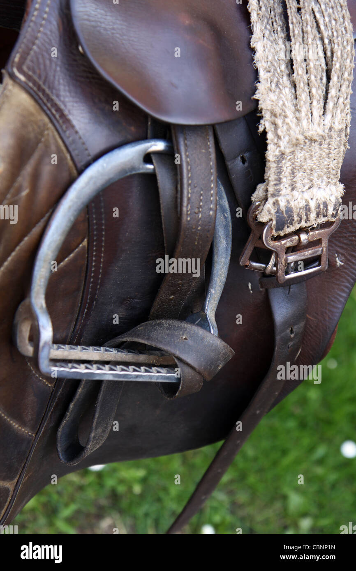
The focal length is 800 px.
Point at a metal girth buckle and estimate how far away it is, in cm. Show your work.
Position in the image: (287, 249)
Endpoints: (245, 246), (326, 254)
Size in pixels = √((326 − 245)² + (254 − 246)²) = 81 px
Real size ≈ 5.3 cm
Distance from the camera = focal length × real size ÷ size in pixels = 800 × 5.3 ÷ 81 = 52.3 cm
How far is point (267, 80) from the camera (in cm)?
48.9
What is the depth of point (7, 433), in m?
0.498
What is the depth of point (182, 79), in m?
0.465
